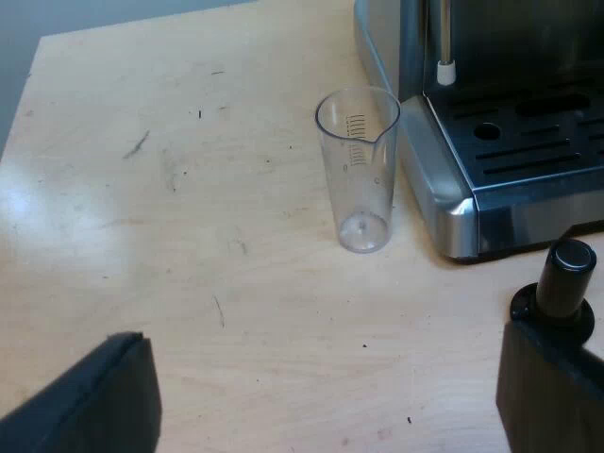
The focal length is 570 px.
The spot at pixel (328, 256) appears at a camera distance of 42.4 cm.
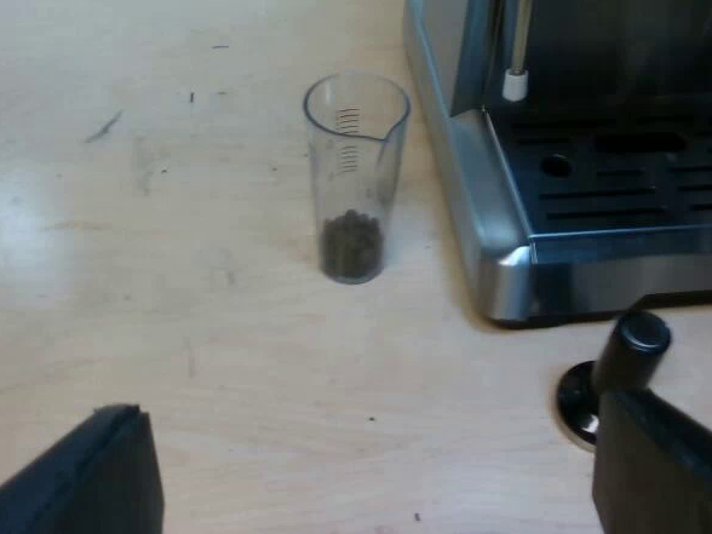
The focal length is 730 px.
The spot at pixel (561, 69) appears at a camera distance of 44.0 cm.
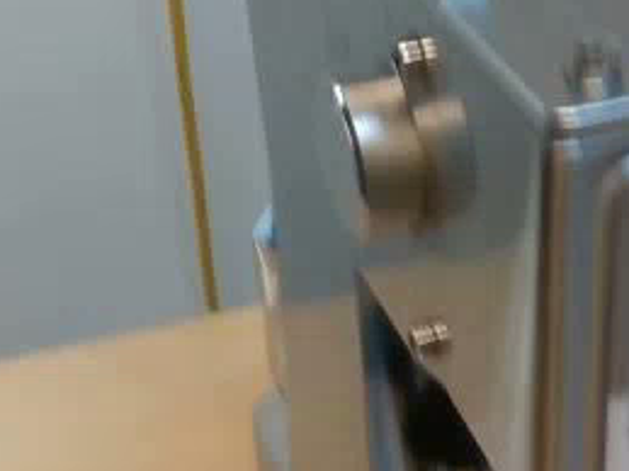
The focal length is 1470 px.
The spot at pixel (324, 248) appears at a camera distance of 43.0 cm.
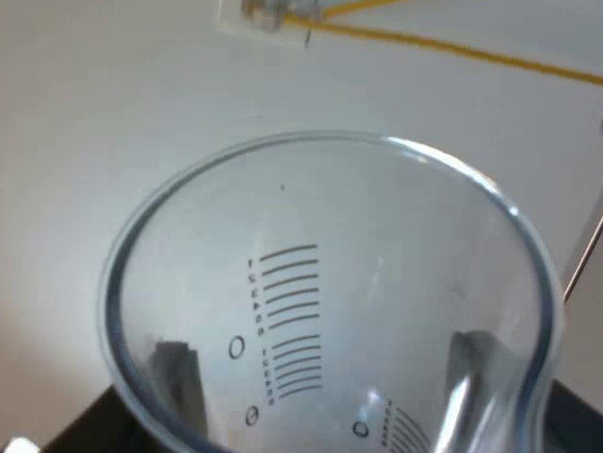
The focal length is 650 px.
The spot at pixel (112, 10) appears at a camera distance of 82.0 cm.
